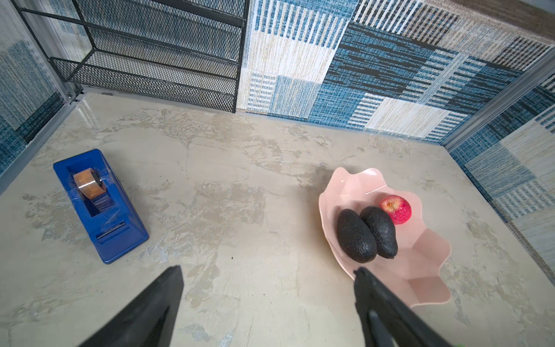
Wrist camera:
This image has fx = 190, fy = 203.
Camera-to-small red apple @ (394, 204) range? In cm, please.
38.8cm
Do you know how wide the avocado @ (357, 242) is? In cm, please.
5.9cm
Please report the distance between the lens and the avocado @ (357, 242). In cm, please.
33.1cm
